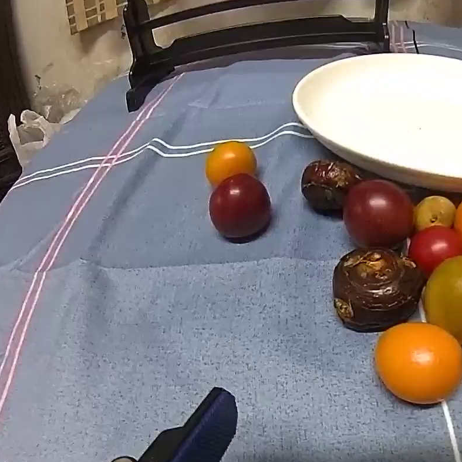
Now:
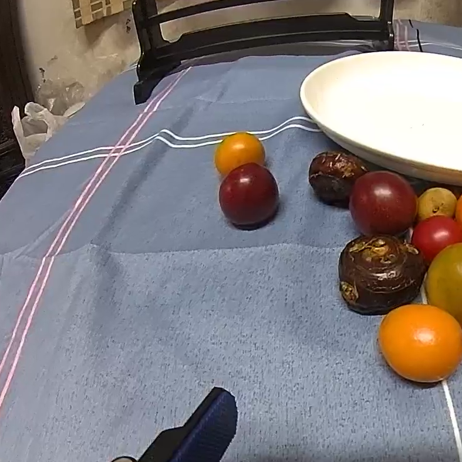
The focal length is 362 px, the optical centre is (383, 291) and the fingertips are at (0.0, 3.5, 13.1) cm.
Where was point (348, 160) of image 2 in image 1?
[342, 169]
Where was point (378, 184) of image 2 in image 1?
[373, 194]
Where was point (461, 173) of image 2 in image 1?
[460, 180]
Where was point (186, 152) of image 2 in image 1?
[178, 162]
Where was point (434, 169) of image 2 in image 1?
[432, 177]
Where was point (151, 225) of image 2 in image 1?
[142, 238]
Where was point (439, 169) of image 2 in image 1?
[437, 176]
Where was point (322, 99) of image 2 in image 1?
[316, 105]
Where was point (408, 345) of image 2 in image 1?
[405, 366]
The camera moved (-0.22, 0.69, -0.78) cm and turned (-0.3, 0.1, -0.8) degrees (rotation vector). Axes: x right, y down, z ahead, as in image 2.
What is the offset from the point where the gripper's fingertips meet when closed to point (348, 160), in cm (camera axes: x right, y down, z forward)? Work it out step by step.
Same point in image 1: (342, 169)
Lens distortion: small
Corrected for the turn = (342, 169) rotated by (0.3, -0.1, 0.8) degrees = (343, 166)
Parallax in y = 166 - 160 = 6 px, too small to triangulate
Depth ~ 20.9 cm
Right of the camera ~ -2.1 cm
Down from the camera ~ -8.0 cm
From the fingertips = (right, down, depth) - fingertips = (-2.1, -8.0, 20.9) - (0.0, 3.5, 13.1) = (-2.1, -11.5, 7.8) cm
Between the fingers? no
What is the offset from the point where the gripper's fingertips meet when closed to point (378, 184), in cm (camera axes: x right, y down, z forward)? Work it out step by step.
Same point in image 1: (373, 194)
Lens distortion: small
Corrected for the turn = (373, 194) rotated by (0.3, -0.1, 0.8) degrees = (374, 192)
Parallax in y = 192 - 184 = 8 px, too small to triangulate
Depth ~ 19.3 cm
Right of the camera ~ -0.3 cm
Down from the camera ~ -5.9 cm
From the fingertips = (right, down, depth) - fingertips = (-0.3, -5.9, 19.3) - (0.0, 3.5, 13.1) = (-0.3, -9.4, 6.2) cm
Between the fingers? no
